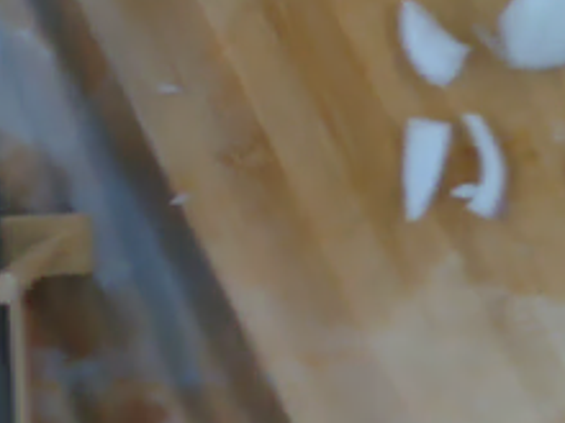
> what depth is the spot at (93, 267) at
[centimeters] Tell me briefly.
Roughly 43 cm from the viewpoint.
> Tell me the distance between the camera and the spot at (335, 288). [centimeters] Tell me briefly.
I'd estimate 41 cm.
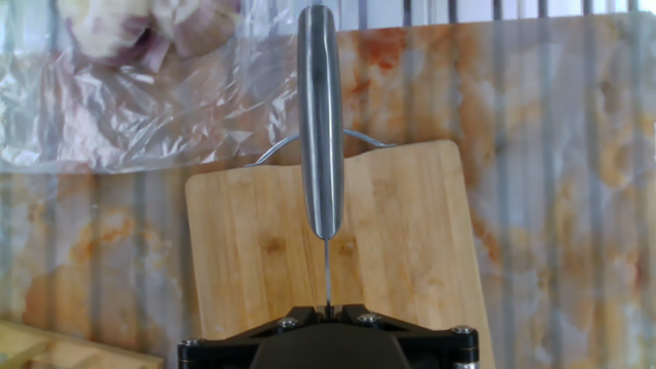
> what depth is the spot at (503, 167) at
[centimeters] Tell me briefly.
Roughly 41 cm from the viewpoint.
> Tell me the distance between the camera and the spot at (140, 252). [centimeters] Tell me briefly.
I'd estimate 41 cm.
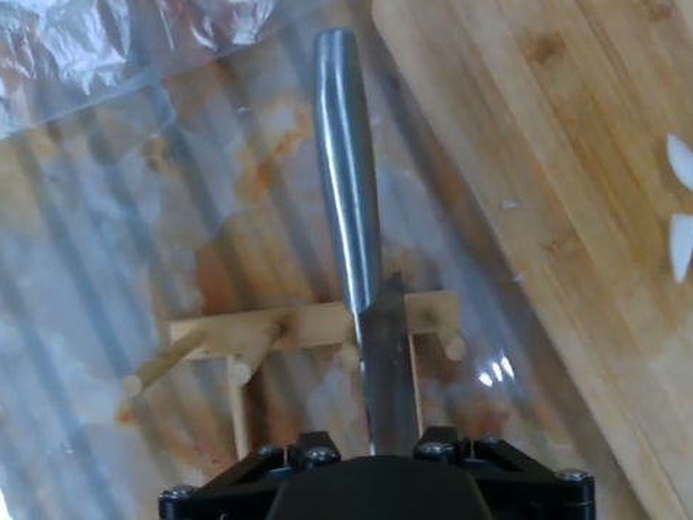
> what depth is the spot at (480, 256) at
[centimeters] Tell me briefly.
Roughly 36 cm from the viewpoint.
> Tell me the distance between the camera and the spot at (309, 110). [centimeters] Tell me briefly.
I'd estimate 36 cm.
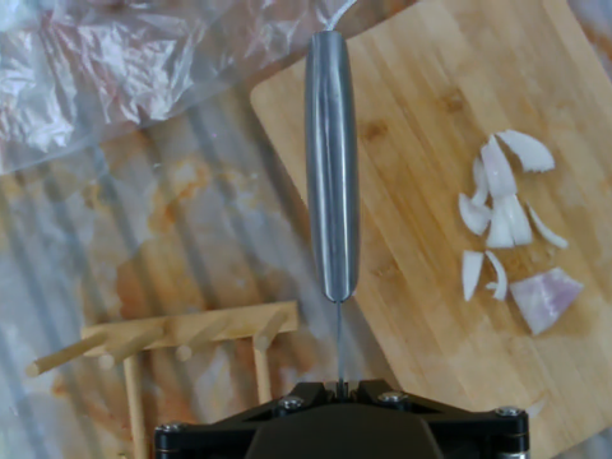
> what depth is the spot at (472, 347) at
[centimeters] Tell me briefly.
Roughly 41 cm from the viewpoint.
> Tell me the distance between the camera and the spot at (560, 98). [centimeters] Tell me briefly.
I'd estimate 41 cm.
